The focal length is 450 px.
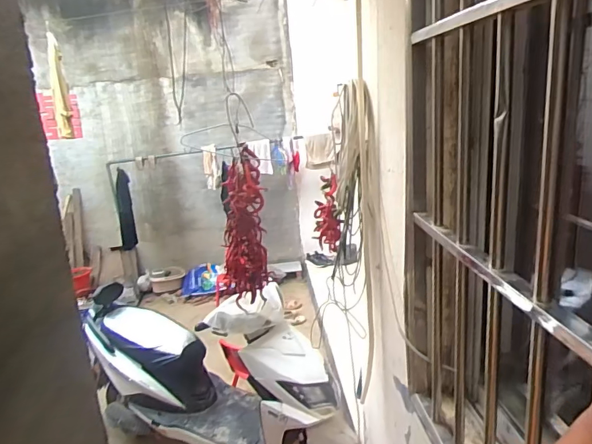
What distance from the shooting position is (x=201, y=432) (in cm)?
218.9

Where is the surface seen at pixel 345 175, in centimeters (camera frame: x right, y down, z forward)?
(15.8, -14.8, 143.1)

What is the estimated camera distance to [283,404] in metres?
1.95

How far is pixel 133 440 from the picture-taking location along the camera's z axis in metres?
2.45

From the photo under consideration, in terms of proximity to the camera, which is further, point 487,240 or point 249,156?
point 249,156

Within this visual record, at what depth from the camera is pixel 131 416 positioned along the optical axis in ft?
7.98

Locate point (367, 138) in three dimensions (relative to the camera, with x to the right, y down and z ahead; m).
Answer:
(0.219, -0.256, 1.373)

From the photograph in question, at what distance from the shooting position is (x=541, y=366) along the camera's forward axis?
63.0cm

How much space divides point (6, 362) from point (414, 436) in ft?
3.55

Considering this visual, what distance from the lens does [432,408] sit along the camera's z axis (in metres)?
1.11

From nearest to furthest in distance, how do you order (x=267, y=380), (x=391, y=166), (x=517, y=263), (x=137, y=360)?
(x=517, y=263)
(x=391, y=166)
(x=267, y=380)
(x=137, y=360)

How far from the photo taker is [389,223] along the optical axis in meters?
1.30

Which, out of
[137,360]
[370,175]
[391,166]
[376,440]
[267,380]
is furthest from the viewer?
[137,360]

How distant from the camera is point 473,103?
760 mm

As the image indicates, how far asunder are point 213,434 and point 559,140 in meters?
2.13

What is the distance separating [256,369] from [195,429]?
0.58 m

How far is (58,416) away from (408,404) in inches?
38.41

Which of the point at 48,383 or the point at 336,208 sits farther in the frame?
the point at 336,208

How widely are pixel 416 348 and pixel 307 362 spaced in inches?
39.30

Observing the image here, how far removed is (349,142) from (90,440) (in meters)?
1.22

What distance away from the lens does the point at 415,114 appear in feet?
3.37

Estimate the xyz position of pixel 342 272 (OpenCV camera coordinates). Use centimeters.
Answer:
(16.7, 18.2, 163.0)

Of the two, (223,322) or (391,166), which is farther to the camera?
(223,322)
